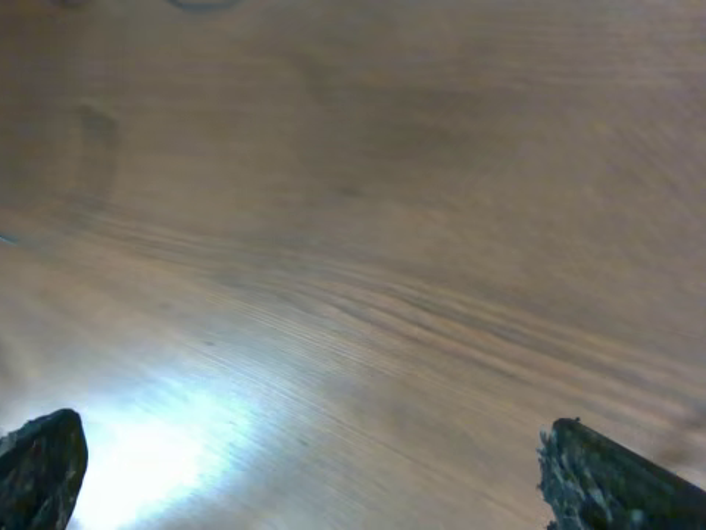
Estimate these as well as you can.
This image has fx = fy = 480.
[request] is point [358, 249] closer than 10 cm to the camera
Return a boolean.
[reply] False
[request] Quick one: depth of point [400, 28]?
[reply] Somewhere near 33.5 cm.
[request] From where this photo was taken, how far away is point [62, 333]?
[reply] The camera is 50.6 cm from point [62, 333].
[request] What distance is point [403, 68] from the camera at?
[reply] Depth: 33.0 cm.
